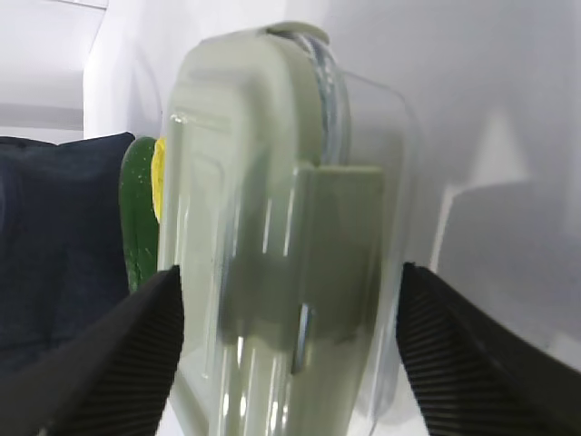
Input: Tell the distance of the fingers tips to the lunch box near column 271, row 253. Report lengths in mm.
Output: 18 millimetres
